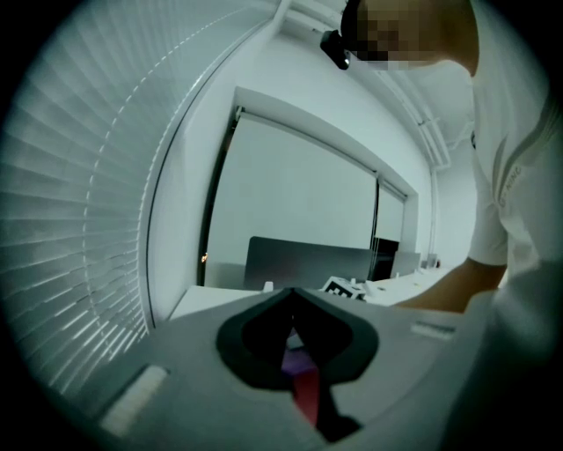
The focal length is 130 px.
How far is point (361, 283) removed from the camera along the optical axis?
0.78m

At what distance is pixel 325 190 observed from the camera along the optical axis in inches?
35.14

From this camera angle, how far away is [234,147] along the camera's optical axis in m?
0.65

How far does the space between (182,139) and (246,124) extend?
0.57 metres

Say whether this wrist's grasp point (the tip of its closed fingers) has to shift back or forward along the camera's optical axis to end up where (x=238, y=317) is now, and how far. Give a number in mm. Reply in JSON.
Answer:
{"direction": "back", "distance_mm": 49}

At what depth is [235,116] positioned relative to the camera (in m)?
0.66

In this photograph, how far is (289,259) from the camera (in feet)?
1.94

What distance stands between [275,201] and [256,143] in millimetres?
368

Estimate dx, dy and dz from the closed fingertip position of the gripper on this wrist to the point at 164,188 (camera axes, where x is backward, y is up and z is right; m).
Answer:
(-0.134, 0.137, -0.295)

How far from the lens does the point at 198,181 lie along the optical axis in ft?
1.44

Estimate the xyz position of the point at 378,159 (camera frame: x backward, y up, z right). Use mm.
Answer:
(-951, 552, 798)

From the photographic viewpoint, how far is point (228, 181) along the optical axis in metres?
0.65

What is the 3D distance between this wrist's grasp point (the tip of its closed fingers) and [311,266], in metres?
0.57

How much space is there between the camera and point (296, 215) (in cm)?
80.5

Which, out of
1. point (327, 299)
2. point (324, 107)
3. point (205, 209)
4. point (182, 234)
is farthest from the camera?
point (324, 107)

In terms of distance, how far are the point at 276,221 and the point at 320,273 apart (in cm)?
37.3

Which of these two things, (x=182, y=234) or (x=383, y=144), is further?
(x=383, y=144)

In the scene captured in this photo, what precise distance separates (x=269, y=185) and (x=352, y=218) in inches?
27.34

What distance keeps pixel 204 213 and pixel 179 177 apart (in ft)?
1.17

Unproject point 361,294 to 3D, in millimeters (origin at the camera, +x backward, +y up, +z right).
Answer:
(-219, -138, 146)

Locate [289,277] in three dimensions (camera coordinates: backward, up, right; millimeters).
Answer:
(-595, -255, 16)

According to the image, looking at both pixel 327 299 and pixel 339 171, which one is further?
pixel 339 171

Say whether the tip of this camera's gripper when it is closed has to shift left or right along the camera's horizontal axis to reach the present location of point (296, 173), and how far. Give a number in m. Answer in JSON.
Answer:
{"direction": "right", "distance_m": 0.058}

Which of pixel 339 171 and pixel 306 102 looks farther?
pixel 339 171

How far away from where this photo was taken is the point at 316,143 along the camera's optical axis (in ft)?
2.85

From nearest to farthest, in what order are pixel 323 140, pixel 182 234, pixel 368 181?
pixel 182 234
pixel 323 140
pixel 368 181

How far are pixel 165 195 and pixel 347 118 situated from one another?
1.20m
